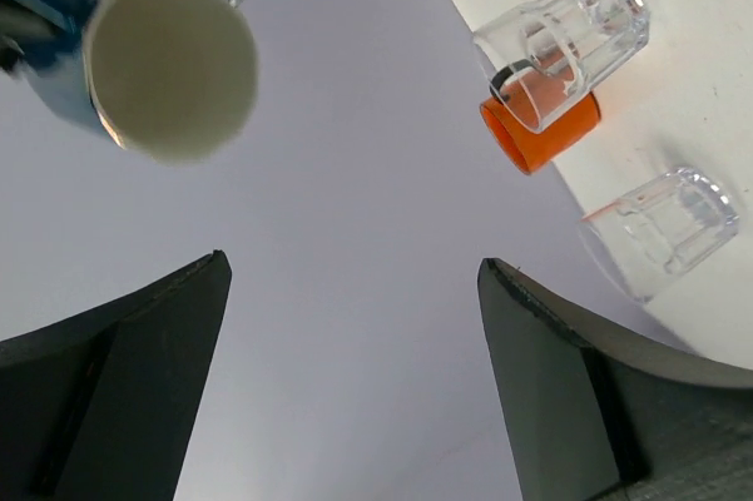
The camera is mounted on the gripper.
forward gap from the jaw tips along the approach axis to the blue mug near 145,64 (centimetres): 10.9
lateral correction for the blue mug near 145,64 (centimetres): left by 9.9
